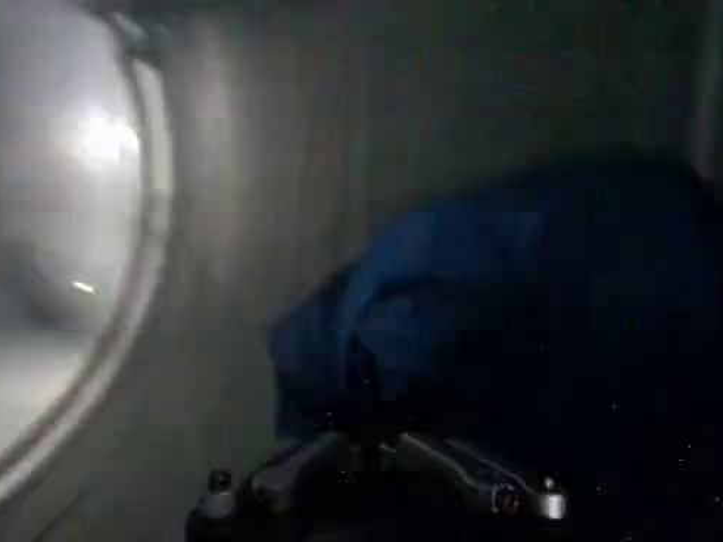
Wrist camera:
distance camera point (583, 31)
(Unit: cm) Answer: 20.0 centimeters.
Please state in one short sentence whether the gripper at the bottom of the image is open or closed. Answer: The gripper appears to be closed or nearly closed.
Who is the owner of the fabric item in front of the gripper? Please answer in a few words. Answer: The photo cannot tell.
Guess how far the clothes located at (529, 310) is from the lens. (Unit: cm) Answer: 19.5 centimeters.
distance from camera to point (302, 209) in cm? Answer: 20.6 centimeters.
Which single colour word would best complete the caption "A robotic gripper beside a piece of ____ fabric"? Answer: Blue
